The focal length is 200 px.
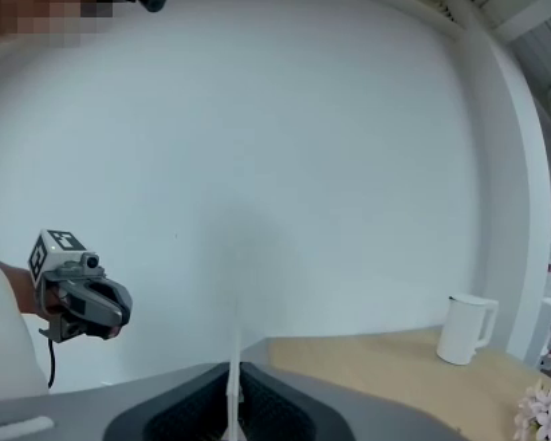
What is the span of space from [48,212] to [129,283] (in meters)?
0.58

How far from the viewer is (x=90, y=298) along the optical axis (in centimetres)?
18.1

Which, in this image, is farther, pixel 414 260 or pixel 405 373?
pixel 414 260

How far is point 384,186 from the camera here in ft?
2.70

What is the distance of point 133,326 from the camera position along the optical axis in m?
0.63

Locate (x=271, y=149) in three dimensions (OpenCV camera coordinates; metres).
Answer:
(-0.010, -0.267, 0.770)

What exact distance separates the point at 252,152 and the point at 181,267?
1.665 feet

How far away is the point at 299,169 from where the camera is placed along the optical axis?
0.78 meters

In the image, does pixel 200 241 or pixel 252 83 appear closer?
pixel 200 241

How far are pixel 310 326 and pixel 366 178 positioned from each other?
622 millimetres

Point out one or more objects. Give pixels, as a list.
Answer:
- card (235,386)

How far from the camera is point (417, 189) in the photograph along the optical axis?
85.0 centimetres

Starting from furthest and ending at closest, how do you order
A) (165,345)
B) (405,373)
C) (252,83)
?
1. (252,83)
2. (165,345)
3. (405,373)

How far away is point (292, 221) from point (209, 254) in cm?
32.7

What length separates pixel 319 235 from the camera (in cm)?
76.6

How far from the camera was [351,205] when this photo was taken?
31.28 inches

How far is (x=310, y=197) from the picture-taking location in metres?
0.77

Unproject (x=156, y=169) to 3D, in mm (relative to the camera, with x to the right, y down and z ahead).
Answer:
(-449, -216, 707)
